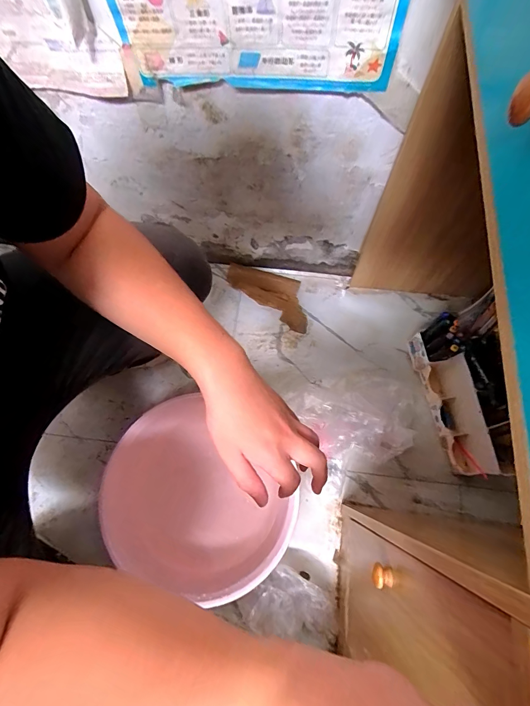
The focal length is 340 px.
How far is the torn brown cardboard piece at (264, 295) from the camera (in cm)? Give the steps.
Opposite edges: (228, 266), (307, 325)
Real size ≈ 26.1 cm
Size in pixels = √((307 - 228)² + (325 - 266)²) = 99 px
Distance = focal length · real size / size in pixels = 340 · 26.1 / 99 = 89.6 cm
